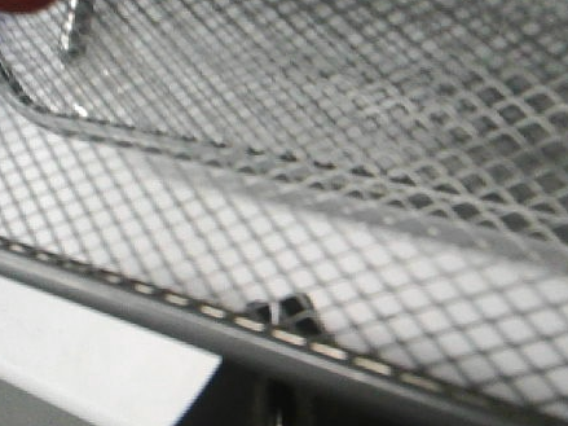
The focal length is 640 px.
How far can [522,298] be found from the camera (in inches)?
6.85

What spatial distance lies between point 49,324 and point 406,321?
130 mm

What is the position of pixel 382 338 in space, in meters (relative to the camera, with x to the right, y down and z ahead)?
(0.028, 0.036, 0.187)

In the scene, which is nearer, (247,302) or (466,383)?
(466,383)

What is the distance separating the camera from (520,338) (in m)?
0.172

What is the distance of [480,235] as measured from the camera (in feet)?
0.589

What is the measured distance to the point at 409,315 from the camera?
0.606ft

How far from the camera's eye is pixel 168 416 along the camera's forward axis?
208 millimetres

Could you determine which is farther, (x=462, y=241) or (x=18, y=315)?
(x=18, y=315)

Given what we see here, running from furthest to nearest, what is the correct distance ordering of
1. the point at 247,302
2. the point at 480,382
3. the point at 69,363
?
the point at 69,363, the point at 247,302, the point at 480,382

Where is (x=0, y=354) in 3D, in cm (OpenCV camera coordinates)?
(-10.5, 5.2, 24.1)

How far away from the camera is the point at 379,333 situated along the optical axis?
187mm

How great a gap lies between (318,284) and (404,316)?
0.090 ft

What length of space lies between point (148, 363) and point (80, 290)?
4.16 inches

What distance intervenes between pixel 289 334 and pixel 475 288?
9.7cm

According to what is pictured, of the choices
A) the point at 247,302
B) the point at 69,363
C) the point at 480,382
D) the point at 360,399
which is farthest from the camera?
the point at 69,363

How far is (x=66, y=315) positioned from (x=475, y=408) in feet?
0.570

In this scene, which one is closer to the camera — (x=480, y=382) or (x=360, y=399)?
(x=360, y=399)

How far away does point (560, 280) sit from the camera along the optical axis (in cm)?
17.1

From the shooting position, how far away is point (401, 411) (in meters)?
0.093

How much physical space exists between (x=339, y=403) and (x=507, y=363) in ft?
0.350

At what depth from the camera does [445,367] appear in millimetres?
178

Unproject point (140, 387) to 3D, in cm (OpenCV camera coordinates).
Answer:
(-4.7, 5.7, 21.4)
